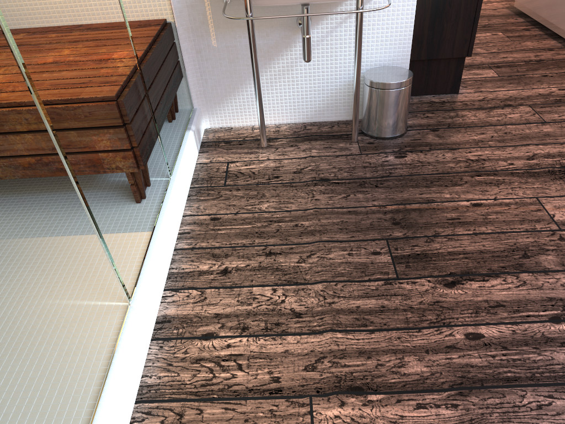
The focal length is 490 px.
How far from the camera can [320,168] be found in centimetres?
213

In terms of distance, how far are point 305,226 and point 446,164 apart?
726mm

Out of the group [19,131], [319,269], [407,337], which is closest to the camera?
[19,131]

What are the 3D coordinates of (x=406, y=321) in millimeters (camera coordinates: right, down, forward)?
(362, 260, 1424)

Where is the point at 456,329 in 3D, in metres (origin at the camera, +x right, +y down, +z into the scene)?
(0.49, 0.28, 1.39)

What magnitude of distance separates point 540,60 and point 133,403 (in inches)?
119

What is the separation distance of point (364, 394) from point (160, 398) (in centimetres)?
53

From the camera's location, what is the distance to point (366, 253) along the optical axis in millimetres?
1667

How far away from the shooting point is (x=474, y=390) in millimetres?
1241

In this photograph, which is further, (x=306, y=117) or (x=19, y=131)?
(x=306, y=117)

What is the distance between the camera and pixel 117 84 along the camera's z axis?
1371mm

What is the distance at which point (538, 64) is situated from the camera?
116 inches

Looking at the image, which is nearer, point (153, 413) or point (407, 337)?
point (153, 413)

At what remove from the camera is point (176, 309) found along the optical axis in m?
1.52

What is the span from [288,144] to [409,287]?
106cm

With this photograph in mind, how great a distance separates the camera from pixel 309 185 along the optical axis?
6.66 ft

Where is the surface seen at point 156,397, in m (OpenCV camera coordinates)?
(-0.33, 0.43, 1.28)

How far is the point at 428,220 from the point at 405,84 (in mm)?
696

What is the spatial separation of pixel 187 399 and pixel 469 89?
2292 millimetres

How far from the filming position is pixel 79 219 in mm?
1069

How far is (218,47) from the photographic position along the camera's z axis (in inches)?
88.8

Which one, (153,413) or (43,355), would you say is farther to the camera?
(153,413)

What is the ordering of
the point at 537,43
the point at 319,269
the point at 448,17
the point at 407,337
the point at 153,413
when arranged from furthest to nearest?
the point at 537,43
the point at 448,17
the point at 319,269
the point at 407,337
the point at 153,413
